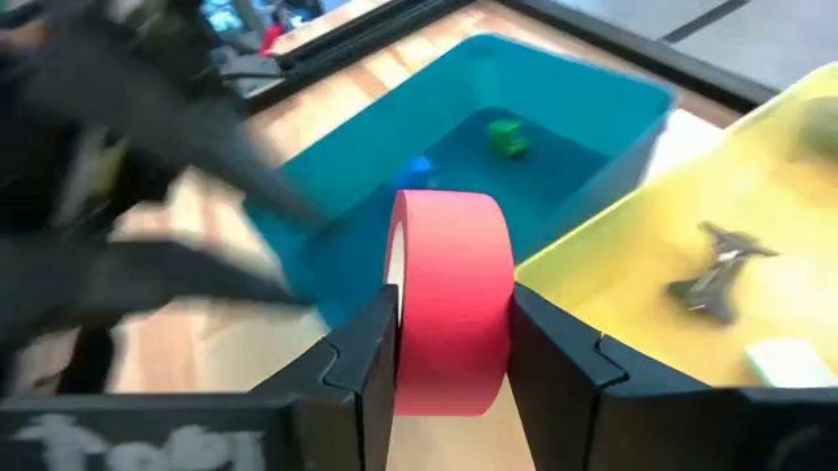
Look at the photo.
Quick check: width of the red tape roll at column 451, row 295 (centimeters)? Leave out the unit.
2.4

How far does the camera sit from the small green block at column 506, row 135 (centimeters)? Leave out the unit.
35.5

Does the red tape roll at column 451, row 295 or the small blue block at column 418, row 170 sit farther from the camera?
small blue block

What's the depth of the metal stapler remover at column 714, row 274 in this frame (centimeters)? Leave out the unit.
24.9

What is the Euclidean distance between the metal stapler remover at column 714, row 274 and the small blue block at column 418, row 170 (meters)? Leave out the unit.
0.210

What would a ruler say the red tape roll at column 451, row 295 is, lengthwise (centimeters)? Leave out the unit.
5.7

